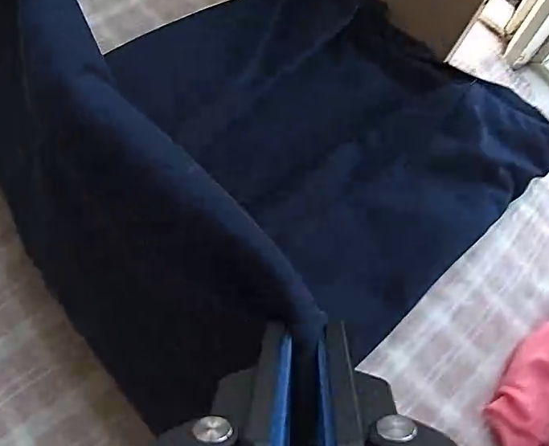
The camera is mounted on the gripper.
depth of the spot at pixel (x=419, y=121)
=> About 14.1 inches.
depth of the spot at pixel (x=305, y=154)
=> About 13.3 inches.
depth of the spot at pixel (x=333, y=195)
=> About 12.8 inches.
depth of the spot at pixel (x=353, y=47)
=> About 14.8 inches.
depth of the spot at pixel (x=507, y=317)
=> About 12.5 inches.
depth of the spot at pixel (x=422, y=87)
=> About 14.7 inches.
